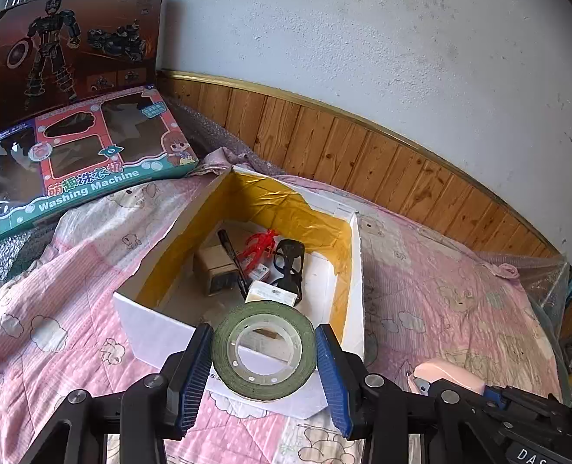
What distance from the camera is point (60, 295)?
10.14 inches

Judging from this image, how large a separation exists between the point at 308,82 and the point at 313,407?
66.8 cm

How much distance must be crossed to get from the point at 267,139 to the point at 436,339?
2.045ft

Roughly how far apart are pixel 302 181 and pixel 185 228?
0.455m

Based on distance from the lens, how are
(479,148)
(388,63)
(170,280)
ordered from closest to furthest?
(170,280), (388,63), (479,148)

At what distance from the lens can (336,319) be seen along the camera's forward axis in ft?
1.051

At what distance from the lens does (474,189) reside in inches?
25.72

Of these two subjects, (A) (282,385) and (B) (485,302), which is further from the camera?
(B) (485,302)

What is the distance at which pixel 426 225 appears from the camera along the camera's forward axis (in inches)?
29.66

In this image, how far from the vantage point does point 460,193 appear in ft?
2.206

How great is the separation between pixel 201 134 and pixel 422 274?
66.6cm

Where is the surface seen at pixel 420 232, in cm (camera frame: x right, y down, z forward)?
(40.6, -0.6, 73.5)

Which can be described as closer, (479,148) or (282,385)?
(282,385)

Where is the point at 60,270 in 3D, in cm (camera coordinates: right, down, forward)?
(-30.7, 4.4, 26.5)

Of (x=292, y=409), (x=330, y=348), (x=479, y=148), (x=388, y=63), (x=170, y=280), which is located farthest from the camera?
(x=479, y=148)

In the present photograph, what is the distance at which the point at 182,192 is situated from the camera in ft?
1.681

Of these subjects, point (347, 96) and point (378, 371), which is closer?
point (378, 371)

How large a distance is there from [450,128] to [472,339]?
530mm

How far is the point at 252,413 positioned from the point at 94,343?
0.209 m

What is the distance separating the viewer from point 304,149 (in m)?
0.695

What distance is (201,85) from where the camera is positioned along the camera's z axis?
2.043ft

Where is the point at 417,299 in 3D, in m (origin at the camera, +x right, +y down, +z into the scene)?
(0.277, 0.131, 0.493)

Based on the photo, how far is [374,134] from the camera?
25.18 inches
